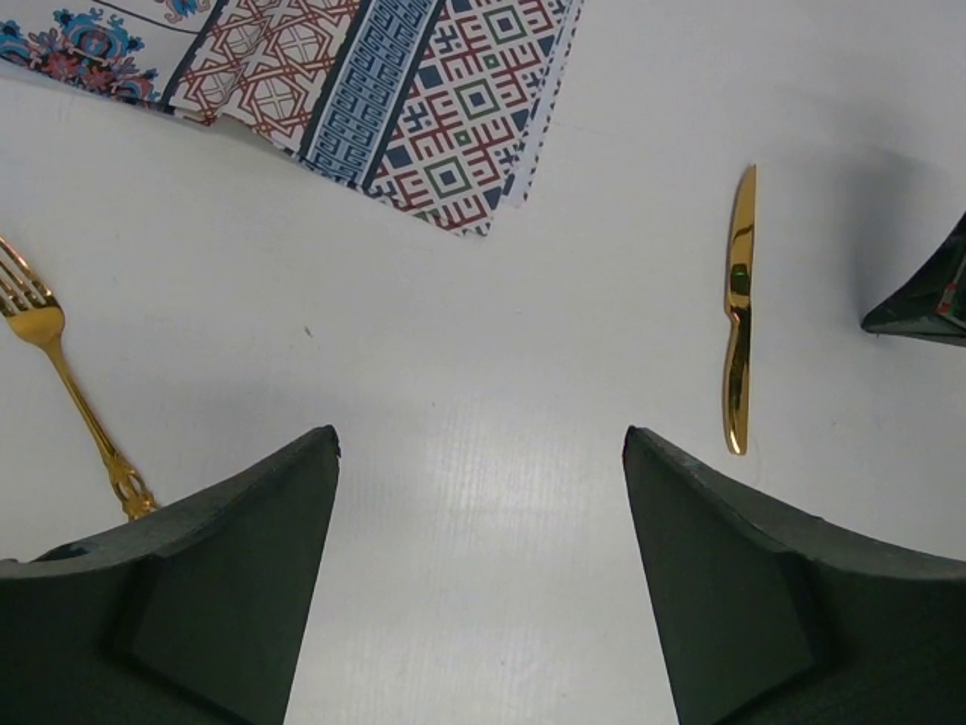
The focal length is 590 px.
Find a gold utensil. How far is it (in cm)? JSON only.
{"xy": [743, 219], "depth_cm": 43.4}
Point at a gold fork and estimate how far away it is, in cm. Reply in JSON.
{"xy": [32, 310], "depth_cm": 32.8}
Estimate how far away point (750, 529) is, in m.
0.082
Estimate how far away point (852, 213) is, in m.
0.461
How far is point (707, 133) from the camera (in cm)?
44.1
